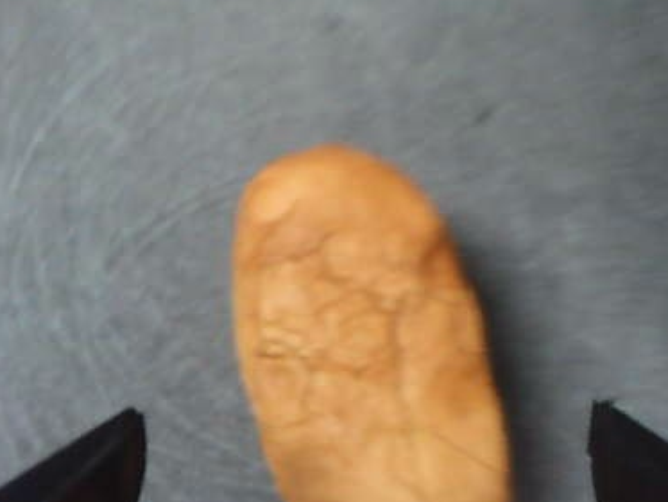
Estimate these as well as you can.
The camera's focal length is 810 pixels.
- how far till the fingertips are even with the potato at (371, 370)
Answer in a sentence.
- The forward offset of the potato at (371, 370) from the gripper's fingertips along the gripper's pointing direction is 1.2 inches.
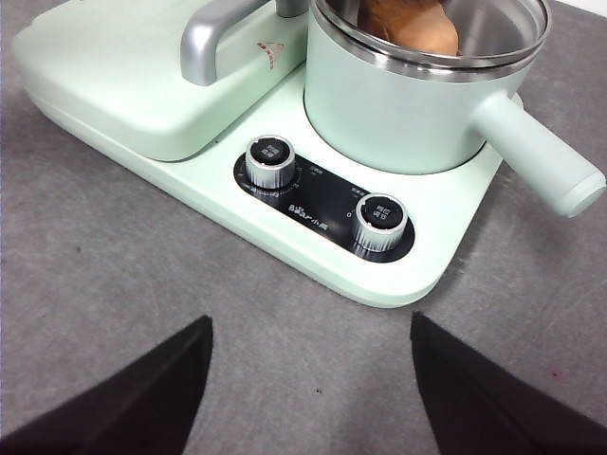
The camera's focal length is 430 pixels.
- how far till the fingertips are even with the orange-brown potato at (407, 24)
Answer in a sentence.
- The forward offset of the orange-brown potato at (407, 24) from the gripper's fingertips along the gripper's pointing direction is 8.3 inches.
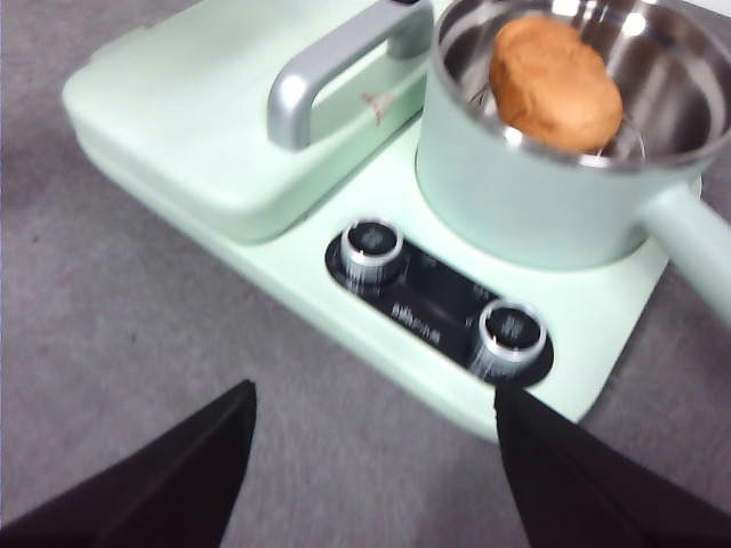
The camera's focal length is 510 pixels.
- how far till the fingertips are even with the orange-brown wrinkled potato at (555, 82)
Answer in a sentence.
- The forward offset of the orange-brown wrinkled potato at (555, 82) from the gripper's fingertips along the gripper's pointing direction is 7.0 inches.
